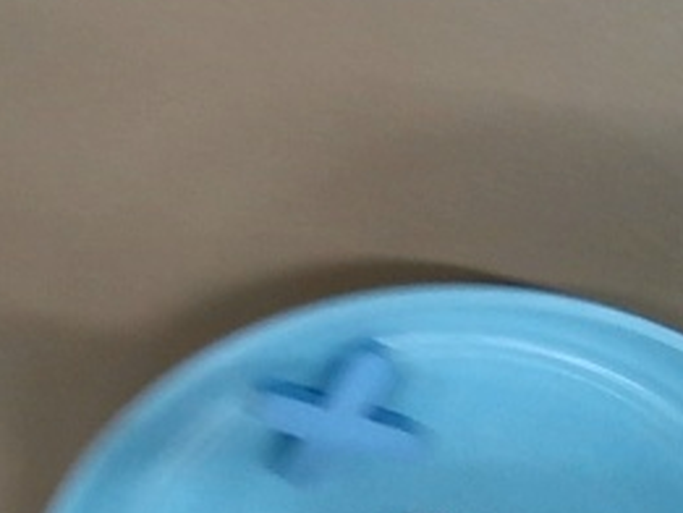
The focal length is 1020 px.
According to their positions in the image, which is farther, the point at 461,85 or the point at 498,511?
the point at 498,511

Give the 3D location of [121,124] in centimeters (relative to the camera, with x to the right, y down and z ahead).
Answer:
(-5.0, -3.0, 22.6)

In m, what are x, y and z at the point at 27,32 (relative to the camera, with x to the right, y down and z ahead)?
(-0.071, -0.051, 0.220)

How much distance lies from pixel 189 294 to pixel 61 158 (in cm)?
4.4

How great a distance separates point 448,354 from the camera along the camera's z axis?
9.25 inches

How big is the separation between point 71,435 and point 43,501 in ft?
0.064

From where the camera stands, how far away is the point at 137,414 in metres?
0.215

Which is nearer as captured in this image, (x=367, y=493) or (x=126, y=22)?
(x=126, y=22)

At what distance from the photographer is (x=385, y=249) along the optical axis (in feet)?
0.774

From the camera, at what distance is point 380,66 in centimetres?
22.6

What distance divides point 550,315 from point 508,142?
4.0 centimetres

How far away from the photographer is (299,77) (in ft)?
0.740

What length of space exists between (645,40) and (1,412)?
171 millimetres

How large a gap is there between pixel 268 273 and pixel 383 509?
62 millimetres

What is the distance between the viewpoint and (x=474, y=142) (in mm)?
231

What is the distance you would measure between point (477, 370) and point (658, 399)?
3.8 centimetres

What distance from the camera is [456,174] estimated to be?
0.232 meters

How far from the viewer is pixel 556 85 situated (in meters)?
0.229

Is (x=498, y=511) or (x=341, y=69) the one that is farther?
(x=498, y=511)

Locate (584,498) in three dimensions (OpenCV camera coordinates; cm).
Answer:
(5.4, 5.4, 24.7)

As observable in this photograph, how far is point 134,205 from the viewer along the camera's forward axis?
0.231 m
